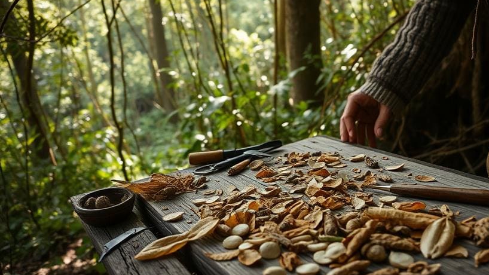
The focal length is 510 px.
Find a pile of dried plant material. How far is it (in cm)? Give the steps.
Location: (164, 185)
Endpoints: (113, 182), (205, 182)
Span in pixels = 205 − 113 = 92 px
True span ≈ 15.9 cm
Depth = focal length × true span / span in pixels = 510 × 15.9 / 92 = 88.1 cm
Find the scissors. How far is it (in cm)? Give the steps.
Location: (237, 157)
Endpoints: (193, 170), (281, 143)
Span in pixels = √((281 − 193)² + (170 − 143)²) = 92 px
True span ≈ 18.7 cm
Depth = focal length × true span / span in pixels = 510 × 18.7 / 92 = 103.7 cm
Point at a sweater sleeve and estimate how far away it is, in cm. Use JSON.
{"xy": [422, 26], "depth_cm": 108.0}
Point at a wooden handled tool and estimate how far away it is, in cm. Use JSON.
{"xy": [463, 195], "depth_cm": 73.8}
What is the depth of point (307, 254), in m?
0.65
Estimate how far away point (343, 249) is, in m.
0.64
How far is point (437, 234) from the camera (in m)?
0.65
